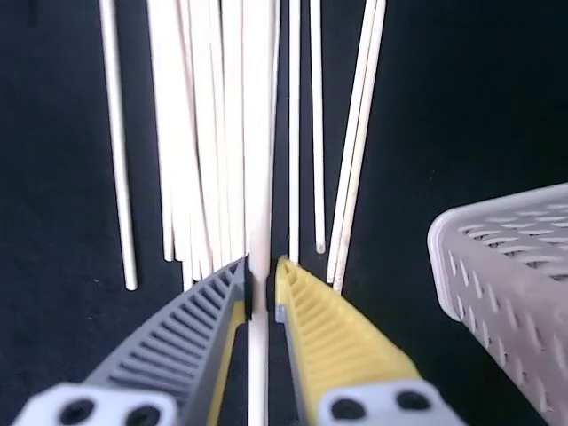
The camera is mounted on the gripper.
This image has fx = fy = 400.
### Under 33 centimeters from the camera, the chopsticks at pixel (223, 133)? Reply YES or NO.
YES.

### Depth of the surface at (307, 150) from the viewer?
Seen from the camera, the surface at (307, 150) lies at a depth of 23.6 centimeters.

### Are the camera and the surface at (287, 102) less than 32 centimeters apart? Reply YES or NO.
YES.

### Quick one: depth of the surface at (520, 141)?
As far as I can tell, the surface at (520, 141) is 23.1 centimeters from the camera.

### Could you work out the distance between the surface at (443, 359) and the chopsticks at pixel (223, 133)?
As the crow flies, the surface at (443, 359) to the chopsticks at pixel (223, 133) is 20.1 centimeters.

